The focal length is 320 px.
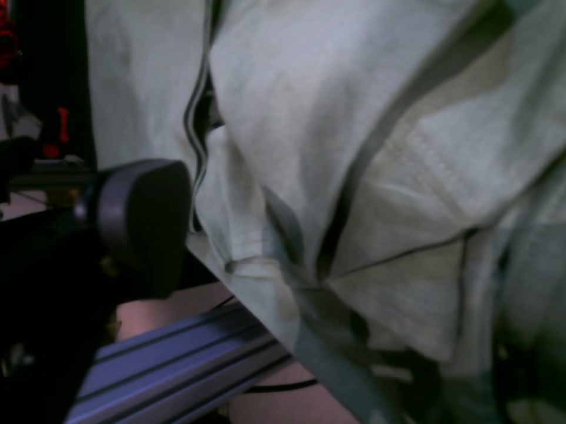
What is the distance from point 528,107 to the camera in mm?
77

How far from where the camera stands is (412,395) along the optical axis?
12.1 centimetres

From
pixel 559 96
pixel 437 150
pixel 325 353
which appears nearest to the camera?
pixel 559 96

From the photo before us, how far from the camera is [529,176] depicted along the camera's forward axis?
0.255 feet

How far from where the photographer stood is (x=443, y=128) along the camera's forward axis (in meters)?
0.09

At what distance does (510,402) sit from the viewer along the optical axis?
9.4 centimetres

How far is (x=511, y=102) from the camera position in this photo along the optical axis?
0.263 feet

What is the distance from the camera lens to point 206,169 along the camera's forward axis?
20.1cm

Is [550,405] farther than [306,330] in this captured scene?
No

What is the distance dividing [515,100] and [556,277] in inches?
1.87

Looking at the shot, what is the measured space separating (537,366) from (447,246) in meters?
0.04

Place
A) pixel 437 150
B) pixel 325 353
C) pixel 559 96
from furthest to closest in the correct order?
1. pixel 325 353
2. pixel 437 150
3. pixel 559 96

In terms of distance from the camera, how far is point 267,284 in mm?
173

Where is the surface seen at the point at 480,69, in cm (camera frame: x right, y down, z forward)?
(5.5, -4.0, 8.5)

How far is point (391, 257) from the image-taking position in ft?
0.37

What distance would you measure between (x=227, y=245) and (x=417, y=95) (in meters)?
0.14

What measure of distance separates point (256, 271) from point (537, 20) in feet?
0.50

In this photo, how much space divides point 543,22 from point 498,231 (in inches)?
2.10

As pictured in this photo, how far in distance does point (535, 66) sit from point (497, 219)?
40mm

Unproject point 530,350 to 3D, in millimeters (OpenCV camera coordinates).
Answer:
(71, 40, 86)

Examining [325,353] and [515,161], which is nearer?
[515,161]

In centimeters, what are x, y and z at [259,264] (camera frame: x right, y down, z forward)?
(-1.2, 2.8, 17.4)

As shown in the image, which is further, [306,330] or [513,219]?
[306,330]
